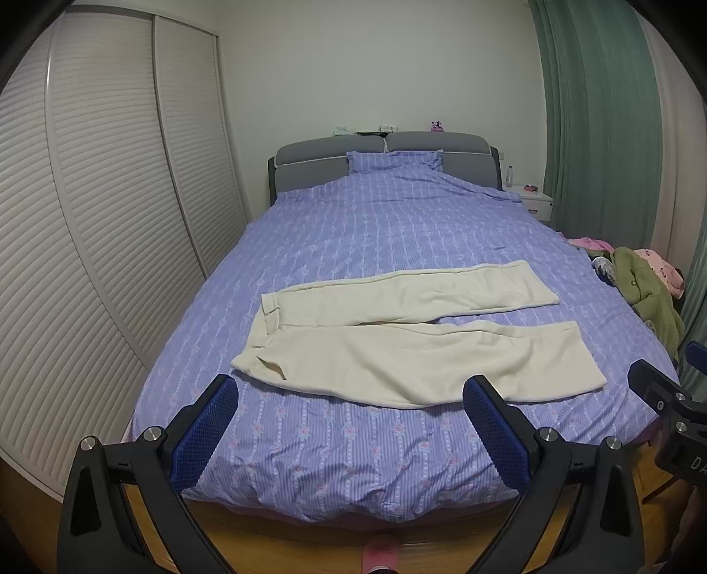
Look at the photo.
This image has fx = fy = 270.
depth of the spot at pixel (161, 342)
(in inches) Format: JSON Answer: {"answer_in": 52}
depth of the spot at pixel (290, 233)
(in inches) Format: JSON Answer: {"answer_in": 50}
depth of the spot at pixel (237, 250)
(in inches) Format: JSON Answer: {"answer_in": 47}
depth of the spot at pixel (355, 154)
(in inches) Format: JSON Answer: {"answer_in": 72}
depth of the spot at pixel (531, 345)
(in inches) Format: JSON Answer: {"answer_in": 22}
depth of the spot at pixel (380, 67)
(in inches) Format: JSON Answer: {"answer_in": 65}
